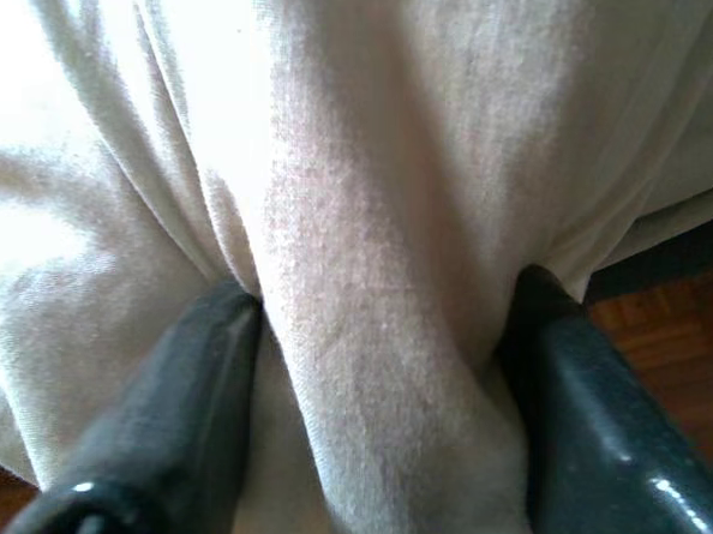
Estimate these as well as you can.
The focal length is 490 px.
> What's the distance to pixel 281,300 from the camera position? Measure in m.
0.06 m.
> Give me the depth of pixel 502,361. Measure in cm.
7 cm.
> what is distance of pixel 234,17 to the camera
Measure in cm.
6 cm.
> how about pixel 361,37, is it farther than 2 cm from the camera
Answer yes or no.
Yes.
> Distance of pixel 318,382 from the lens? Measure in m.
0.06 m.
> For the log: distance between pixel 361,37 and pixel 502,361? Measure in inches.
2 in.
